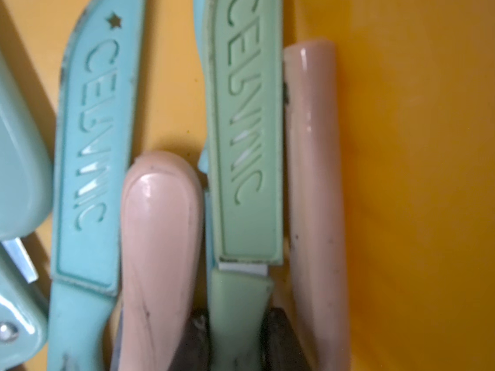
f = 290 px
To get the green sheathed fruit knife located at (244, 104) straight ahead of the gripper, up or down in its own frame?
up
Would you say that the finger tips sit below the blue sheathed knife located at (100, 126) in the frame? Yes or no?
Yes.
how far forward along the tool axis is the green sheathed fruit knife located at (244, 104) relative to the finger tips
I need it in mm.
9
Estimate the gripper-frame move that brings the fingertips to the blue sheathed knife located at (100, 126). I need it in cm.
left by 3.5, up by 6.1, forward by 1.0
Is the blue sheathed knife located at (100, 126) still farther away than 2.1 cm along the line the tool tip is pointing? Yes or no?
No.
